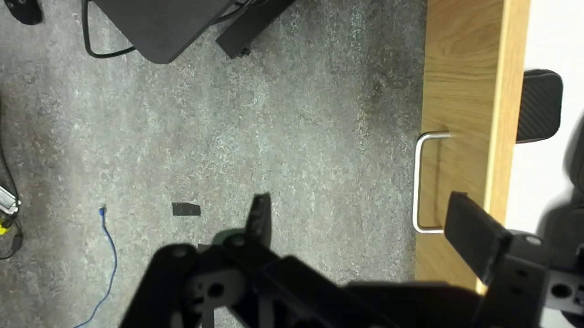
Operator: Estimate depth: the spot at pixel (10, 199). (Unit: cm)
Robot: about 119.6 cm
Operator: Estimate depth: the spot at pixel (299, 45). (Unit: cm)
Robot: about 104.2 cm
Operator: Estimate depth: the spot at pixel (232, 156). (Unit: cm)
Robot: about 114.3 cm
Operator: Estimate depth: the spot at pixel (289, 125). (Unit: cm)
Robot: about 110.8 cm
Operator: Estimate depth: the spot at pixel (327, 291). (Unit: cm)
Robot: about 8.5 cm
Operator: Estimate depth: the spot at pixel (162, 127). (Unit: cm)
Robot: about 112.7 cm
